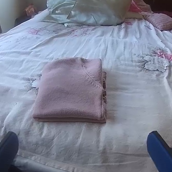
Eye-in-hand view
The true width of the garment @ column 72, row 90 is 21 centimetres.
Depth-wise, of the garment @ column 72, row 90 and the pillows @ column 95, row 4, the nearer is the garment.
